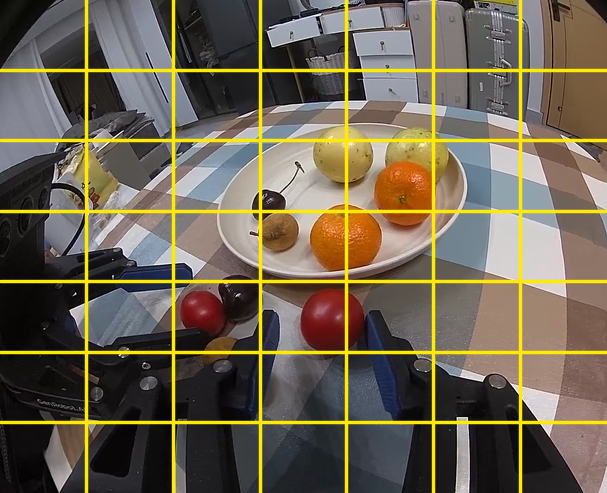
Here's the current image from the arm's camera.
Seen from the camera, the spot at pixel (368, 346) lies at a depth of 0.4 feet.
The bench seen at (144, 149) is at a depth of 5.0 feet.
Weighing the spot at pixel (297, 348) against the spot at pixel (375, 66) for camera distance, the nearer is the spot at pixel (297, 348).
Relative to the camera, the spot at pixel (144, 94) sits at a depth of 8.5 feet.
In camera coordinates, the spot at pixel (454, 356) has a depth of 0.4 feet.
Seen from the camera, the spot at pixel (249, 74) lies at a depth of 6.0 feet.
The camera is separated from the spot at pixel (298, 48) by 5.3 feet.
